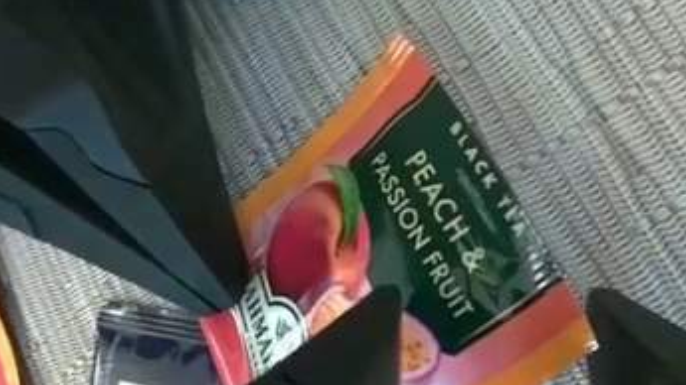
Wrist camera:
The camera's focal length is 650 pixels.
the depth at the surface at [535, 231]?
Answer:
107 mm.
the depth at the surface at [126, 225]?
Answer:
118 mm.
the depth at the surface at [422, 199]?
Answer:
111 mm.
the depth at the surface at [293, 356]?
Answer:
80 mm.
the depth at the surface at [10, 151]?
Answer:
112 mm.
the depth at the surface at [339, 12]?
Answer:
127 mm.
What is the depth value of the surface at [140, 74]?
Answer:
116 mm.
